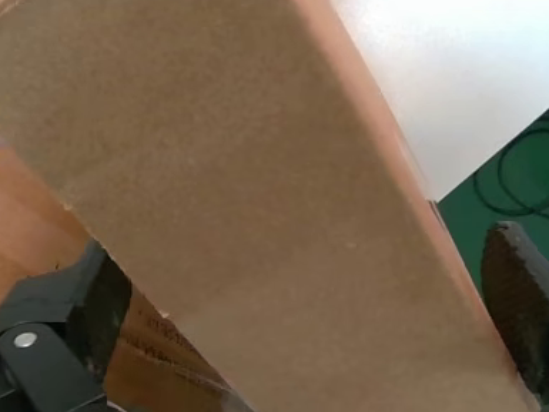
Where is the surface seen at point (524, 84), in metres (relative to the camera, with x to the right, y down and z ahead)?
(0.140, -0.068, 0.353)

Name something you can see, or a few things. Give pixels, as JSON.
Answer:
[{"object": "small cardboard box", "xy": [223, 180]}]

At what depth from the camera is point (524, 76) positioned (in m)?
0.35

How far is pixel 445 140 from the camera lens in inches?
14.54

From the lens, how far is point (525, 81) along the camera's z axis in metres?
0.35

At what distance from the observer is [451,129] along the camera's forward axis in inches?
14.35

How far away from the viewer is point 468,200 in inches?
43.35

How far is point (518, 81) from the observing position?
1.153 ft

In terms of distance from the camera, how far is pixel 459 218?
3.675 feet

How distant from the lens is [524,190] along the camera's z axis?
109.7cm
